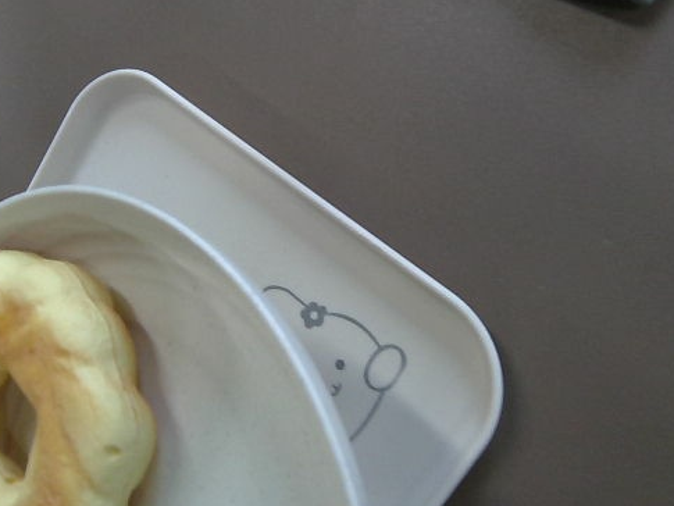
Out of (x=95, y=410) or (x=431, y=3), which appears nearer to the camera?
(x=95, y=410)

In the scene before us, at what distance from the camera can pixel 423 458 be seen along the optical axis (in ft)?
0.74

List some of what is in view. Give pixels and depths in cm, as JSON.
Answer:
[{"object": "plate", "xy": [236, 455], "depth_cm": 20.5}, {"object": "donut", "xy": [75, 357], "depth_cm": 20.0}]

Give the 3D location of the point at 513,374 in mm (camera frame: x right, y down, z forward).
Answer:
(59, 40, 217)

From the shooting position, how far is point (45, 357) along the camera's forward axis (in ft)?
0.67

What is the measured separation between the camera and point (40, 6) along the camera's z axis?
313 mm

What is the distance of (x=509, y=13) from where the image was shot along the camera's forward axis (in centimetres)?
22.2

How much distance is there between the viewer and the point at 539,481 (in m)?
0.21

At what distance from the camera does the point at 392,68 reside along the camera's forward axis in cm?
23.9

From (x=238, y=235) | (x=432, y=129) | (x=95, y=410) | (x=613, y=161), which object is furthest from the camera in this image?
(x=238, y=235)

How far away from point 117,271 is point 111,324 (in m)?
0.02

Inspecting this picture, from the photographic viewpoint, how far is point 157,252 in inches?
8.25

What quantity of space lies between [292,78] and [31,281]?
12.4 centimetres

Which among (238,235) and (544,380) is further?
(238,235)

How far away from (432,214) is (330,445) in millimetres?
98

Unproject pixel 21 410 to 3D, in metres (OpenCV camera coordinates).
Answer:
(-0.107, 0.054, 0.216)

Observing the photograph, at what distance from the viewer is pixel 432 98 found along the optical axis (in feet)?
0.76

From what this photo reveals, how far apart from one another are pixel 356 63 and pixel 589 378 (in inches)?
5.47
